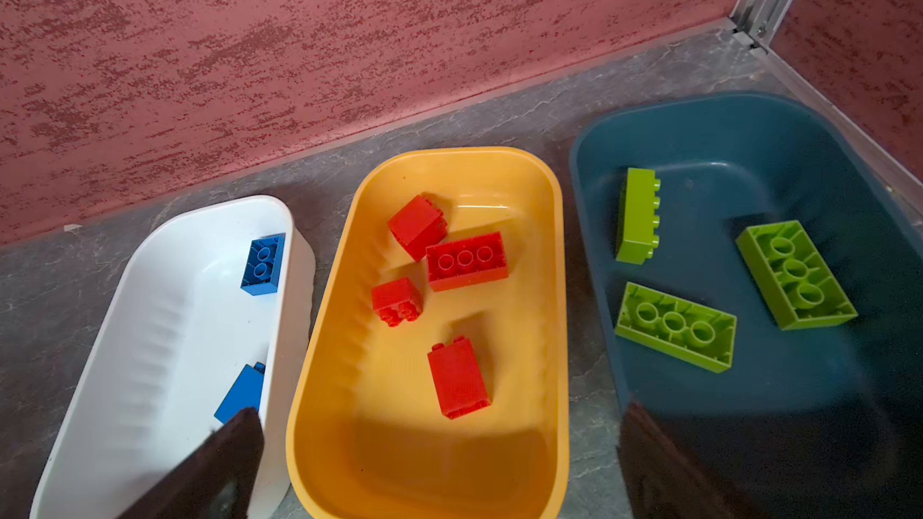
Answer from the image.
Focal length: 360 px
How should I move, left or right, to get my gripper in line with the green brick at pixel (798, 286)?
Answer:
The green brick at pixel (798, 286)? right.
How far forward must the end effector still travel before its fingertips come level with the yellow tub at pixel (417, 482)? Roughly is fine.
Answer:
Roughly 8 centimeters ahead of the tips.
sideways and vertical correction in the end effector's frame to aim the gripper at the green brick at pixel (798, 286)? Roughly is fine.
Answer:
The gripper should go 23 centimeters right and 5 centimeters down.
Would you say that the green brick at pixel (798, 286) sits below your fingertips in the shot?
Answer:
No.
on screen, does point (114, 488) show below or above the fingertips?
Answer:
Point (114, 488) appears below the fingertips in the picture.
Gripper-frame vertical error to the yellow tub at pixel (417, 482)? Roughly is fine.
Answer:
The gripper's vertical error to the yellow tub at pixel (417, 482), expressed in its own frame, is 17 centimeters down.
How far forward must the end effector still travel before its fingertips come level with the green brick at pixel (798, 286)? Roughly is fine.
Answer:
Approximately 12 centimeters.
